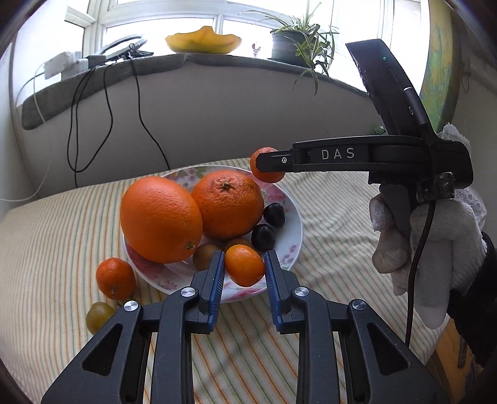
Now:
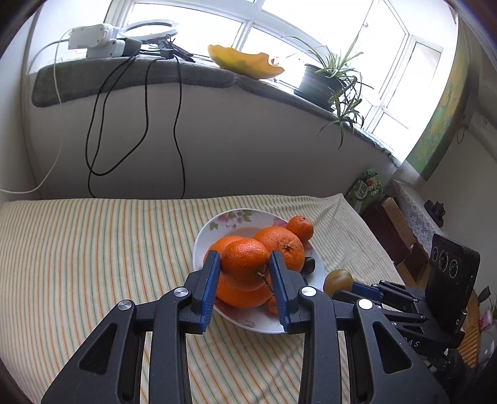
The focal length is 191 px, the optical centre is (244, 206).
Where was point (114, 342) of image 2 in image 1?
on the gripper
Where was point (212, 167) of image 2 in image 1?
[192, 148]
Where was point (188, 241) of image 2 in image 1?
hidden
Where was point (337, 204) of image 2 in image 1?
hidden
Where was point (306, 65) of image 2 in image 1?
[271, 32]
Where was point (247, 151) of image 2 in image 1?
[224, 124]
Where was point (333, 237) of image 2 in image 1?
[329, 192]
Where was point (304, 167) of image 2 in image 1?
[297, 133]
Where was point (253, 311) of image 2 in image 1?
[187, 274]
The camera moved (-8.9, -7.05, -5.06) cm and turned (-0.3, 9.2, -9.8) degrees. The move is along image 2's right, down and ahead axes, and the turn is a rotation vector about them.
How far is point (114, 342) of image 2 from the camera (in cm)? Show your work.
Same point in image 1: it moves with the camera, so can't triangulate
Depth by eye ≈ 4.3 cm
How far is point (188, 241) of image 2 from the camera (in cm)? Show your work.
Same point in image 1: hidden, so can't triangulate
Depth by eye ≈ 24.5 cm
